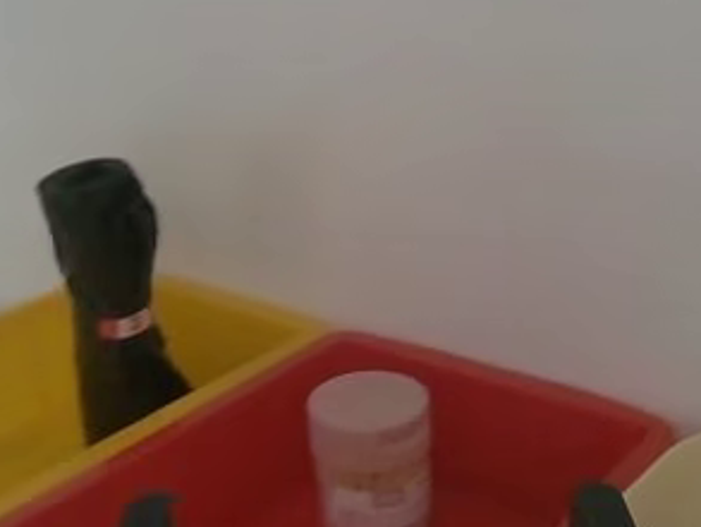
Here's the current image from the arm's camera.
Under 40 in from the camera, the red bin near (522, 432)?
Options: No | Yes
Yes

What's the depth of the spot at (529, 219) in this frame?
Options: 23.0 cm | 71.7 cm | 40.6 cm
40.6 cm

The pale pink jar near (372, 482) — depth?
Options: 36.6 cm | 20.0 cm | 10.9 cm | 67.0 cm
36.6 cm

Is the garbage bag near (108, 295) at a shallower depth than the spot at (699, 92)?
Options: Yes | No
No

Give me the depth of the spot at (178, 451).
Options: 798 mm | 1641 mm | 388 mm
388 mm

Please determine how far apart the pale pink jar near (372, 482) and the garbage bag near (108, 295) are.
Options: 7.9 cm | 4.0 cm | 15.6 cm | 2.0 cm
15.6 cm

